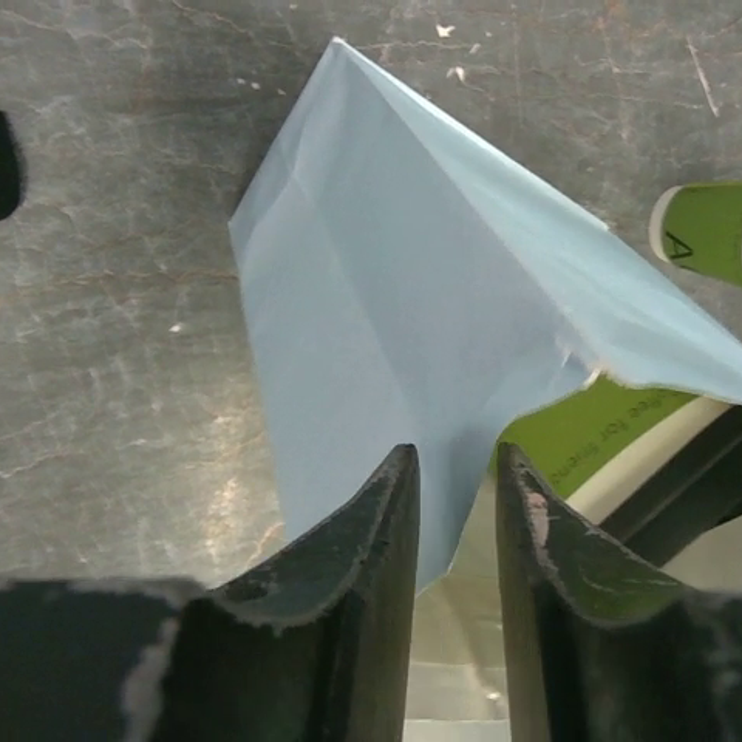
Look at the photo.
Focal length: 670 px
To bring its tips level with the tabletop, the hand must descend 10.1 inches.
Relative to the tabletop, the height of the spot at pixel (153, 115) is 0.0 inches.
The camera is 14.6 inches above the tabletop.
